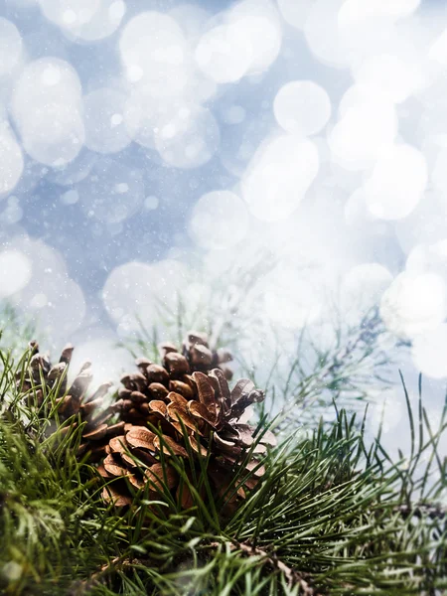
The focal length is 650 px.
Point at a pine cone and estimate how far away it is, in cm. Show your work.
Location: (203, 437)
Endpoints: (103, 477), (262, 397)
Apparent size = √((262 − 103)² + (477 − 397)²) = 178 px
Actual size ≈ 6.3 cm
Distance = focal length × actual size / apparent size = 650 × 6.3 / 178 = 23.0 cm
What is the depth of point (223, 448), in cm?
22.9
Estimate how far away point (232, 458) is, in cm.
23.1
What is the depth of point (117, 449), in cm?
23.3
